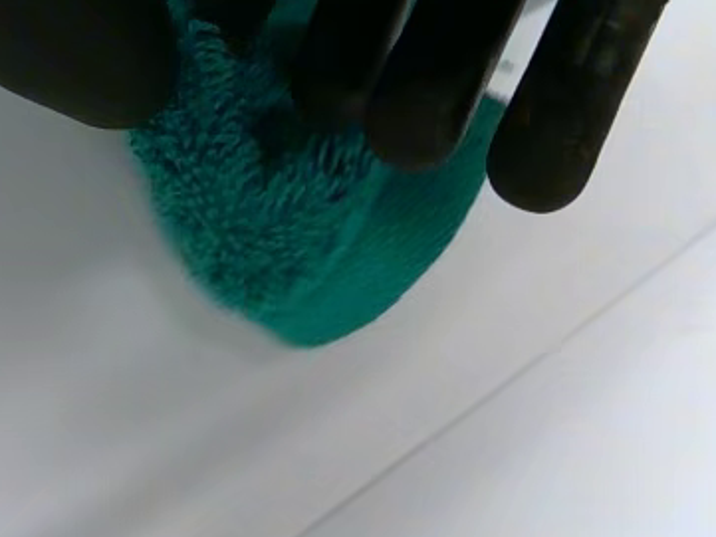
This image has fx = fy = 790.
1. Estimate the camera's range to the spot at (554, 413).
about 0.234 m
2. Please tell me the depth of the spot at (330, 458) as seen from the camera.
about 0.199 m
3. In this picture, how far from the camera is the spot at (506, 337)?
about 0.226 m
4. Please determine whether the spot at (453, 532) is closer to the camera than the spot at (30, 385).
no
